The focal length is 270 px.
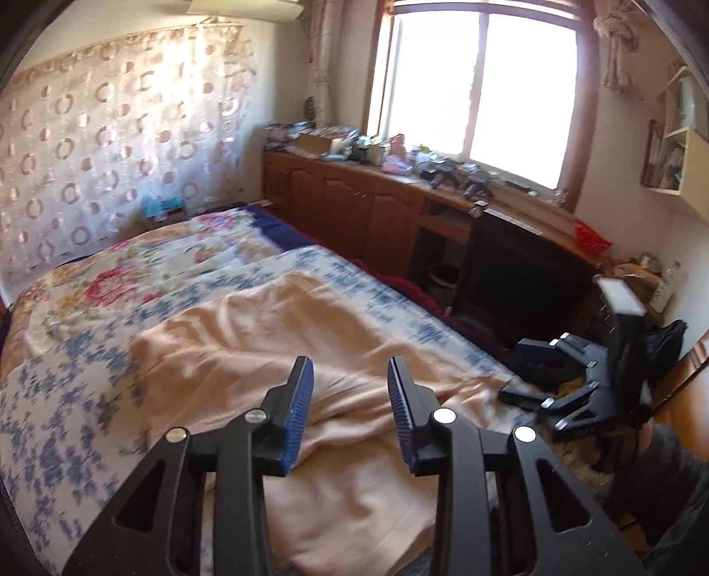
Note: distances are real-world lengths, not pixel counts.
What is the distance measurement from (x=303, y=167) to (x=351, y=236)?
2.010 ft

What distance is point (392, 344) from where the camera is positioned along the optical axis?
0.299 metres

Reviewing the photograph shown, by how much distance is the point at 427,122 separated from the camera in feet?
4.932

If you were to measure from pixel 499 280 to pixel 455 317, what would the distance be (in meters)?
0.235

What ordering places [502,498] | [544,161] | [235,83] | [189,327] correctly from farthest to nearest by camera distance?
[235,83], [544,161], [189,327], [502,498]

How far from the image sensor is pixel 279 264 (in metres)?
0.458

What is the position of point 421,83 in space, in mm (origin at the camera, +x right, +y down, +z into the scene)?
(466, -1420, 1384)

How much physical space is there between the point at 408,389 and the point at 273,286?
11.43 inches

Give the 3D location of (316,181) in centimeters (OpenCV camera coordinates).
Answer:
(-23.4, -73.8, 167.1)

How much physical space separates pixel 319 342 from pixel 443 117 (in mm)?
1749

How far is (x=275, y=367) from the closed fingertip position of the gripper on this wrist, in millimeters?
135

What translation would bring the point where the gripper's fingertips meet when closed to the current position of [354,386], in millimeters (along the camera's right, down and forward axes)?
(2, 54, 124)

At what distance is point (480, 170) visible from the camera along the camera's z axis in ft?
4.488

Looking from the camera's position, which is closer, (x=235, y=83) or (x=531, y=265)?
(x=531, y=265)

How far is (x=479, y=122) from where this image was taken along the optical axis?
4.162 feet

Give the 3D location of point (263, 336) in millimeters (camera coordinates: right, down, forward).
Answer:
(-99, 46, 291)

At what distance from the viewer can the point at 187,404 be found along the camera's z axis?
0.200m

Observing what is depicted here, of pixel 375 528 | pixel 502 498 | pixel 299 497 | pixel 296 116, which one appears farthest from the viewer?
pixel 296 116

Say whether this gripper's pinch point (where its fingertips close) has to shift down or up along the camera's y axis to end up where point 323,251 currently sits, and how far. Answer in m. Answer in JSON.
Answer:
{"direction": "up", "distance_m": 0.117}

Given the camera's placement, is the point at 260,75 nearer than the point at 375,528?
No

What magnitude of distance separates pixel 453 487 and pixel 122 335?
0.410m

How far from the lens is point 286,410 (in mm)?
80

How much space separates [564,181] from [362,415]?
159.6cm

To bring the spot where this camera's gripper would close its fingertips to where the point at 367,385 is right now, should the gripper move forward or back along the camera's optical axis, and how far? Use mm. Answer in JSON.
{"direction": "forward", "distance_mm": 126}

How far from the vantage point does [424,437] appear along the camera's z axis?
0.070m

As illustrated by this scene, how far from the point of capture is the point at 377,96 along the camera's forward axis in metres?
1.563

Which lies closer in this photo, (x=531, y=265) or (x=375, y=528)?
(x=375, y=528)
